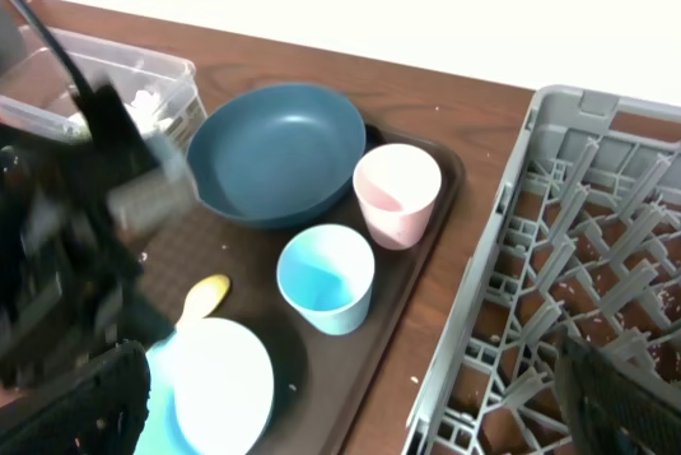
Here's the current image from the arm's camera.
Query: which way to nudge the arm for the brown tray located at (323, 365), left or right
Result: Left, no doubt.
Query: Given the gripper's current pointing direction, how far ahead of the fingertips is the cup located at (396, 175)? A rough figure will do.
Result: Approx. 30 cm.
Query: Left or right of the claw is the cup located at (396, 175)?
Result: Right, judging by the image.
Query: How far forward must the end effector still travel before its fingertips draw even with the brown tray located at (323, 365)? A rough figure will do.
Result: Around 21 cm to go.
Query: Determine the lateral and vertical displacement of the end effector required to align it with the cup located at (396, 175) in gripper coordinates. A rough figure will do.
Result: The gripper should go 5 cm right and 5 cm down.
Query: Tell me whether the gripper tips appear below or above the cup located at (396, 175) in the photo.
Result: In the photo, the gripper tips are below the cup located at (396, 175).
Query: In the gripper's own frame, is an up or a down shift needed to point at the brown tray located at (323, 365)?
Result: Shift down.
